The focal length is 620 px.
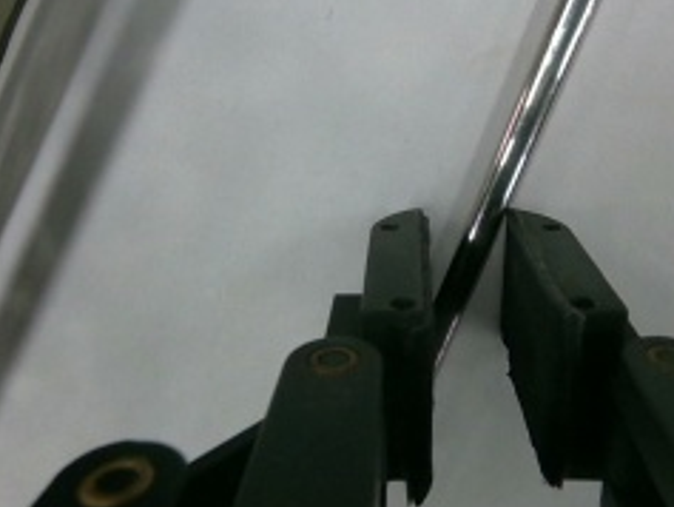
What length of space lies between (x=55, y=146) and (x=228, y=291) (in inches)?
1.58

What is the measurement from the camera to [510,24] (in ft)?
0.33

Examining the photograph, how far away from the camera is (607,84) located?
0.10 m

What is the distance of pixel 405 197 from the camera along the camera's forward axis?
10.8 centimetres

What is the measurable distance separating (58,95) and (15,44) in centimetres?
1.0

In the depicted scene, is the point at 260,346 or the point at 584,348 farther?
the point at 260,346

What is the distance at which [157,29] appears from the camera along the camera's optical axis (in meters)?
0.11

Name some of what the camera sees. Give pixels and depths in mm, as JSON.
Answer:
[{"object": "rod", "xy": [538, 92], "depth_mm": 102}]

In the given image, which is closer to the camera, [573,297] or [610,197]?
[573,297]

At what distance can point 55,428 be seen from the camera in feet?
0.41

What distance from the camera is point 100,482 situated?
55 mm

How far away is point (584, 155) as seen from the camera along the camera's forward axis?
102mm

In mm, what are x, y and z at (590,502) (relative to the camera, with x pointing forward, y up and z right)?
(112, -46, 47)

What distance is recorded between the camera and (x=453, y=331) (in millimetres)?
106

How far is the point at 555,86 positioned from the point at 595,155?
0.01 meters

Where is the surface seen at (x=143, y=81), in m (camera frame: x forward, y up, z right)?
(0.112, 0.030, -0.033)
